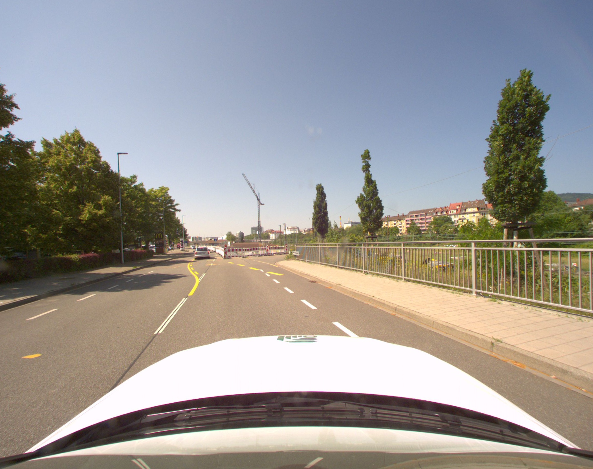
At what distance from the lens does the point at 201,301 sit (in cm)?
674

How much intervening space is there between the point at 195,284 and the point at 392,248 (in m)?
7.58

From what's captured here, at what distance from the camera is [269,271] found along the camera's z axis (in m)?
13.6

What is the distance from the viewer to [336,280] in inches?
355

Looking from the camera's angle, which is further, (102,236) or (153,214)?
(153,214)

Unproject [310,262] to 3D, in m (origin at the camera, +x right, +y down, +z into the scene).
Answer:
(0.95, 1.86, 16.29)

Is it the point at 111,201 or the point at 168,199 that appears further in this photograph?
the point at 168,199

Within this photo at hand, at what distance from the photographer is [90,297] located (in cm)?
806

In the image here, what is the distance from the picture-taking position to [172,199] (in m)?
51.8

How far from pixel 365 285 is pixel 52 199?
16.8 metres

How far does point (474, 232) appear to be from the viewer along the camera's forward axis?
743 cm

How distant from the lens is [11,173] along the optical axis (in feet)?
34.9

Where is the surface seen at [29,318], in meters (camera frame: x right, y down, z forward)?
(-6.29, 1.96, 5.68)

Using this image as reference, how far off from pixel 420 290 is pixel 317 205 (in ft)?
46.7

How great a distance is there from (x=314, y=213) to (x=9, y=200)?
17.4 m

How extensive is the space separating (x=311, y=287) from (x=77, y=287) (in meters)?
9.80

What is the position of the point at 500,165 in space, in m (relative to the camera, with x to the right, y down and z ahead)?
(5.51, -1.84, 6.77)

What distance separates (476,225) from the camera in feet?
24.1

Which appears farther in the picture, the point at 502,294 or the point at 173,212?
the point at 173,212

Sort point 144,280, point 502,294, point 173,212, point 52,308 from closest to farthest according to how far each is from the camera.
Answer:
point 502,294 → point 52,308 → point 144,280 → point 173,212

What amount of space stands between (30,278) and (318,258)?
48.7ft

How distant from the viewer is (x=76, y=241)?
1953cm

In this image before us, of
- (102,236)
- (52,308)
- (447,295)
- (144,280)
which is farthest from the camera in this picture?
(102,236)
